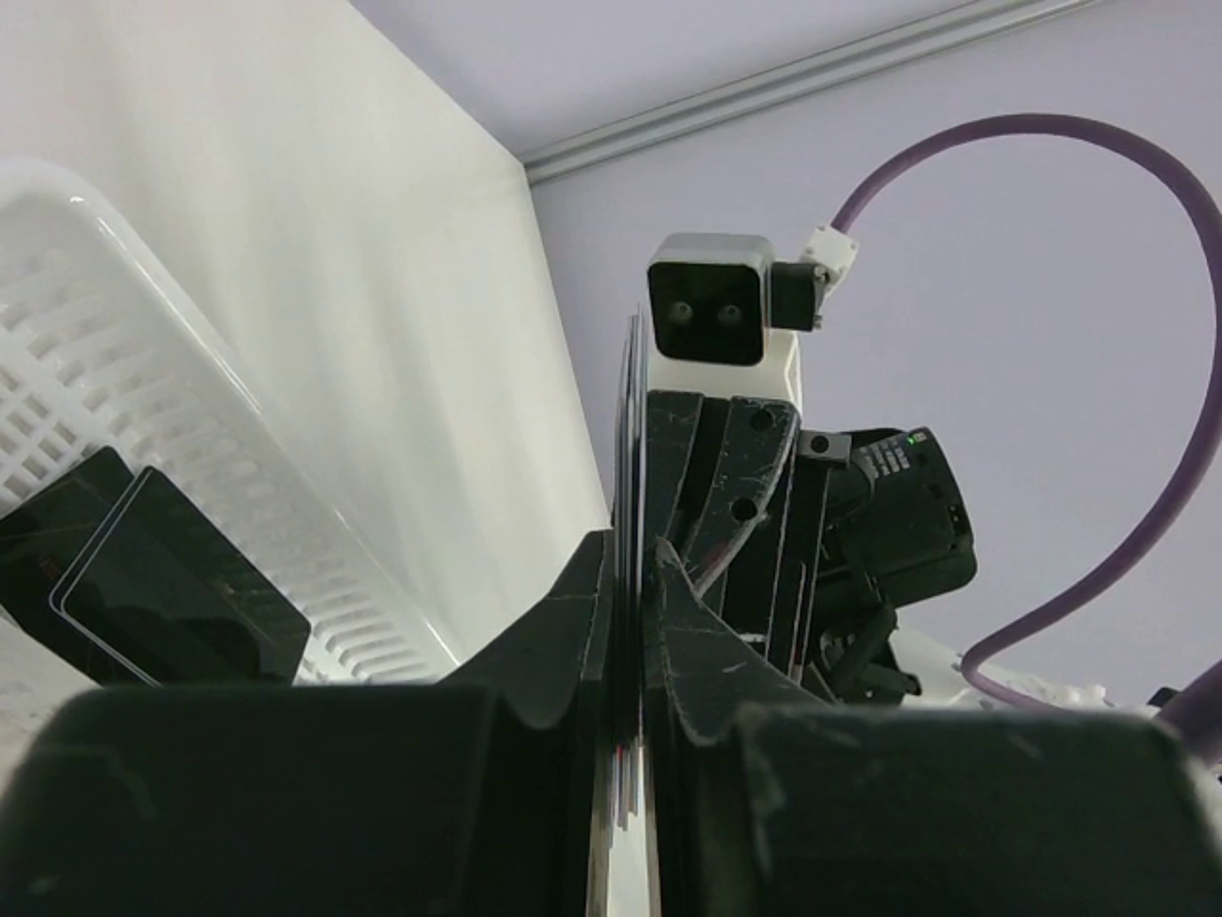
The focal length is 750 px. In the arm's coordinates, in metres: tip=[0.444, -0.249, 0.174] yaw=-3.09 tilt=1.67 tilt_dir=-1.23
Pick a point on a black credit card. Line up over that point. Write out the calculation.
Black credit card: at (159, 587)
Spot straight below the gripper: (28, 722)
Error right in the picture ≈ 0.000 m
Error up in the picture ≈ 0.045 m
Picture right, in the arm's axes = (cos(yaw), sin(yaw)) = (cos(-3.09), sin(-3.09)) = (-0.999, -0.052)
Picture up, in the arm's axes = (-sin(yaw), cos(yaw)) = (0.052, -0.999)
Move = error right * picture right + error up * picture up = 0.000 * (-0.999, -0.052) + 0.045 * (0.052, -0.999) = (0.002, -0.045) m
Goal = tip + move = (0.444, -0.249) + (0.002, -0.045) = (0.446, -0.294) m
Distance to move = sqrt(0.002^2 + (-0.045)^2) = 0.045 m
Lined up already (within 0.02 m)? 0.045 >= 0.02, so no
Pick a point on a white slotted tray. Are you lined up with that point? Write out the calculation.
White slotted tray: at (111, 362)
Spot straight below the gripper: (28, 722)
Error right in the picture ≈ -0.058 m, ignoring height (the point only appears right of the landing spot because of the viewpoint)
Error up in the picture ≈ 0.076 m
Picture right, in the arm's axes = (cos(yaw), sin(yaw)) = (cos(-3.09), sin(-3.09)) = (-0.999, -0.052)
Picture up, in the arm's axes = (-sin(yaw), cos(yaw)) = (0.052, -0.999)
Move = error right * picture right + error up * picture up = -0.058 * (-0.999, -0.052) + 0.076 * (0.052, -0.999) = (0.062, -0.073) m
Goal = tip + move = (0.444, -0.249) + (0.062, -0.073) = (0.506, -0.322) m
Distance to move = sqrt(0.062^2 + (-0.073)^2) = 0.096 m
Lined up (within 0.02 m)? 0.096 >= 0.02, so no
